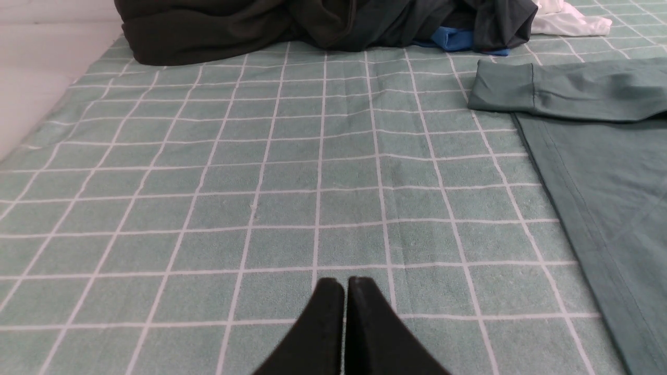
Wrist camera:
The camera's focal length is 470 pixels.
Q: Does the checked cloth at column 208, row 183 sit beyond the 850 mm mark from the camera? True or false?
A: false
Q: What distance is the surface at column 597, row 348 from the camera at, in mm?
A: approximately 250 mm
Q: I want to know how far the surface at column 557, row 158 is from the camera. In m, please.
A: approximately 0.382 m
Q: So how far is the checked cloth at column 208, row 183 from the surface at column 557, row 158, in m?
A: approximately 0.282 m
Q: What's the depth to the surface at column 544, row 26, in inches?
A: approximately 23.1 in
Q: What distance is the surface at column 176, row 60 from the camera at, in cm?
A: approximately 56.5 cm
